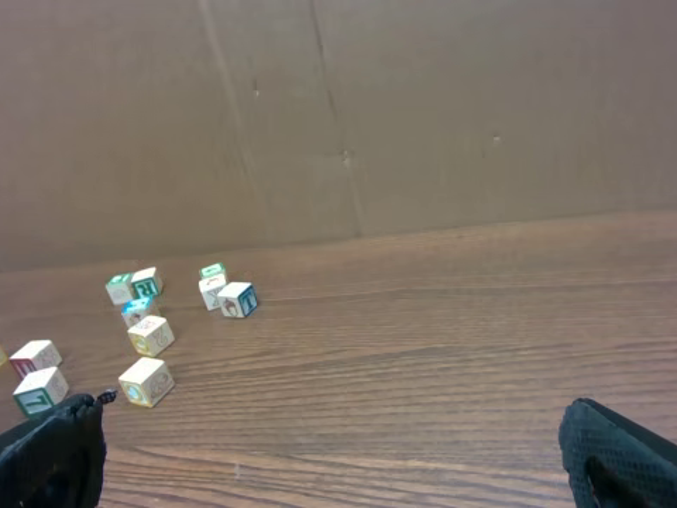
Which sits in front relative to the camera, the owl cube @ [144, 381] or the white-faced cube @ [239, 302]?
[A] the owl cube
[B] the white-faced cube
[A]
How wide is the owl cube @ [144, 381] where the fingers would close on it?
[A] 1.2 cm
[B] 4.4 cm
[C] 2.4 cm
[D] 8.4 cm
[B]
